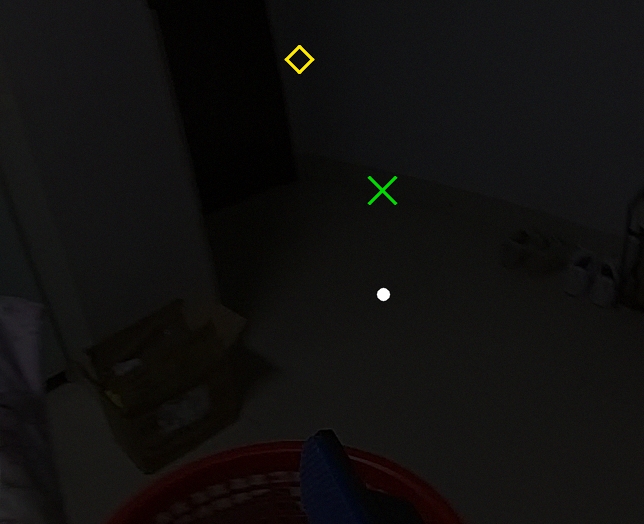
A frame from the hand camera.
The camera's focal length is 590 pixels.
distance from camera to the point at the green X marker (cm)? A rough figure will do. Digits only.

236

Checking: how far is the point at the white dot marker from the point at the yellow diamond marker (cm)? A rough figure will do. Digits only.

117

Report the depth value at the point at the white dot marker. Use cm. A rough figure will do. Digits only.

171

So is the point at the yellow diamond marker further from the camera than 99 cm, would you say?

Yes.

